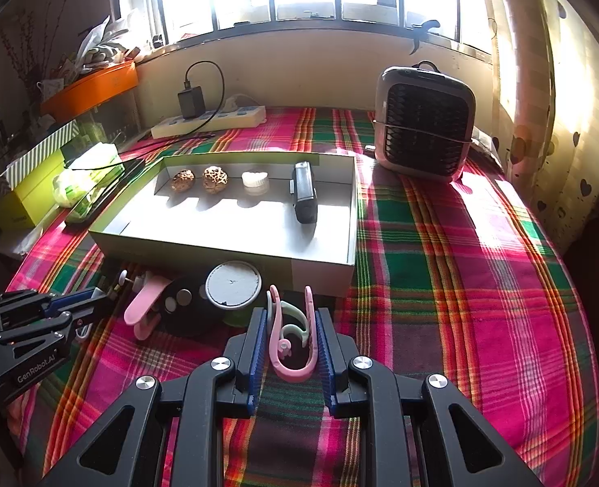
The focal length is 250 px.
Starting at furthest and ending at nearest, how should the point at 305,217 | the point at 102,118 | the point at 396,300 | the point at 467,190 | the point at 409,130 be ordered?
the point at 102,118 > the point at 467,190 > the point at 409,130 > the point at 305,217 > the point at 396,300

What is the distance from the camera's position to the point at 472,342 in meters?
0.14

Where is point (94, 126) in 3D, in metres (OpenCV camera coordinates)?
(-0.462, -0.276, 0.379)

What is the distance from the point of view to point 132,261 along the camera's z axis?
19.4 centimetres

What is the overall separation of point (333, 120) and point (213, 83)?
308mm

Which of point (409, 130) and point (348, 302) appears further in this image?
point (409, 130)

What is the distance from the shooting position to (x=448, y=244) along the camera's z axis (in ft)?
0.66

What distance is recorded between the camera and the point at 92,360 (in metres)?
0.13

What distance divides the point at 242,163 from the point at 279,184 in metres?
0.05

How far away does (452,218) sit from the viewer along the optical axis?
0.23 metres

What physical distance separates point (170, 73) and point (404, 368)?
0.72 m

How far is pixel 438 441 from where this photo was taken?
43 mm

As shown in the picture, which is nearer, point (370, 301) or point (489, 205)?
point (370, 301)

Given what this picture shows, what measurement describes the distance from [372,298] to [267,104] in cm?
52.5

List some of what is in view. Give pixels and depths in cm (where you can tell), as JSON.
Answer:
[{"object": "pink clip", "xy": [290, 346]}, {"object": "tray", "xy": [322, 272], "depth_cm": 15.1}]

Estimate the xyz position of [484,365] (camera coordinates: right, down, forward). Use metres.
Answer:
(0.129, 0.081, 0.121)

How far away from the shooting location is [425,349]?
0.14m

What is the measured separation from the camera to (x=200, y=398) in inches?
2.30
